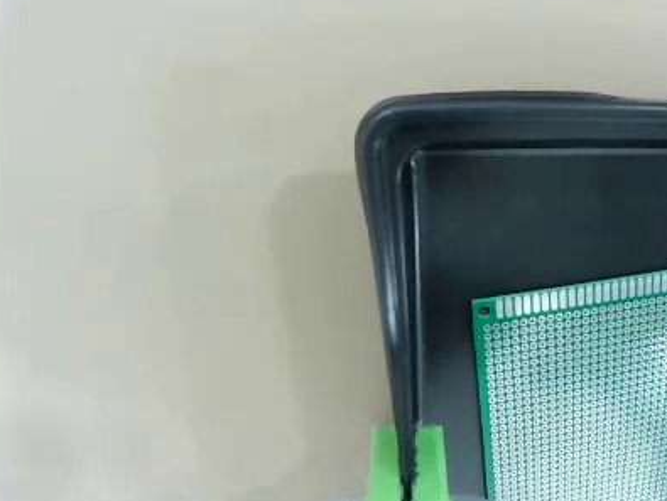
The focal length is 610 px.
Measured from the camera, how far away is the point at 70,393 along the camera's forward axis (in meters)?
0.172

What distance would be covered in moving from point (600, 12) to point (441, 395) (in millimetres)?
112

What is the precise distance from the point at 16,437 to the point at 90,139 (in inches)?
4.13

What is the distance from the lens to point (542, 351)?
16.1cm

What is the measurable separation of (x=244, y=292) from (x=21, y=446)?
101 millimetres

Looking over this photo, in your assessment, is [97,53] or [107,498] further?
[107,498]

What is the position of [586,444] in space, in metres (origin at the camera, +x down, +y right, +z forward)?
(0.060, 0.077, 0.168)

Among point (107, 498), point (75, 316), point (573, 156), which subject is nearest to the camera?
point (573, 156)

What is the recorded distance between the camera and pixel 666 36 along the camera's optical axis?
132mm

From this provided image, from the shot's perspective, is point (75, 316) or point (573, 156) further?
point (75, 316)

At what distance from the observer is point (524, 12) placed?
13.3 cm

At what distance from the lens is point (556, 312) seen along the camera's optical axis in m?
0.157

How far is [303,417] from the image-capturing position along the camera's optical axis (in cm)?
16.9

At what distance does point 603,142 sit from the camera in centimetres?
13.9

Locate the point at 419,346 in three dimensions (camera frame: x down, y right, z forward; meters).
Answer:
(0.026, 0.023, 0.160)

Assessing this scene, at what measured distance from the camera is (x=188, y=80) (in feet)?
0.468

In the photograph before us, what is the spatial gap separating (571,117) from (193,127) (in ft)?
0.290
